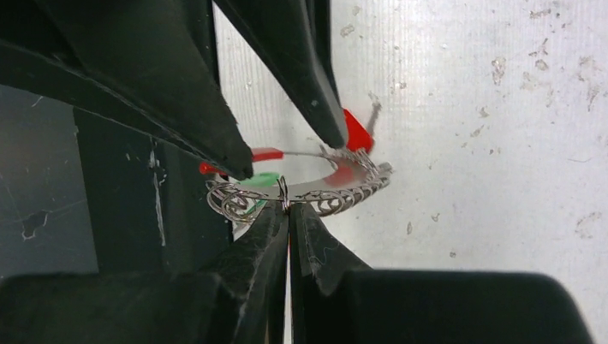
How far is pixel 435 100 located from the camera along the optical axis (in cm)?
30.2

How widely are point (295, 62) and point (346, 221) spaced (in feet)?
0.814

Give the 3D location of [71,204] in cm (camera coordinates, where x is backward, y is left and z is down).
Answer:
(-34.7, 22.1, 3.1)

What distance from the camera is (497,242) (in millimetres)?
324

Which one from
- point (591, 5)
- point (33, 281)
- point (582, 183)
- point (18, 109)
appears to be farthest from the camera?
point (18, 109)

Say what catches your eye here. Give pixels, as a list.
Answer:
- keyring (337, 199)

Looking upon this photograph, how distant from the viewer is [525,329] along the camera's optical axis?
32 mm

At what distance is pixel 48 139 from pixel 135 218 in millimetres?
108

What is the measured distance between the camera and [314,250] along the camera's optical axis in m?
0.090

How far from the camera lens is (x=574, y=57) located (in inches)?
11.31

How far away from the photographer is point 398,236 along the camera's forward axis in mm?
329

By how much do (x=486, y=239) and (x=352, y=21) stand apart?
216mm

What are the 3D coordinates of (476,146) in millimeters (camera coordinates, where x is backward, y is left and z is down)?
(-308, -142, -21)

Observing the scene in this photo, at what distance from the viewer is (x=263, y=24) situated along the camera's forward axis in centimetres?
8.4

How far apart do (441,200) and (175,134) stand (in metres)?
0.262

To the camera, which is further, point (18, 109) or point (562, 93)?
point (18, 109)

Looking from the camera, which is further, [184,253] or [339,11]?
[184,253]

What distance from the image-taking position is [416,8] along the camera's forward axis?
28.8 cm
